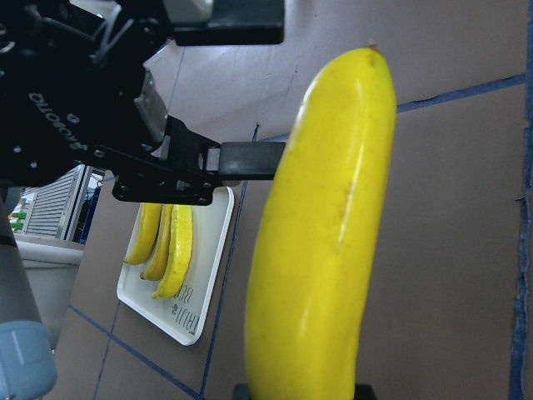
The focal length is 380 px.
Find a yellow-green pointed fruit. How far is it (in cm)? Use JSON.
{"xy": [315, 245], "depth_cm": 11.3}
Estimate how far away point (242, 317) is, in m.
0.537
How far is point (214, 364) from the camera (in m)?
0.557
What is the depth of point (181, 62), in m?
1.000
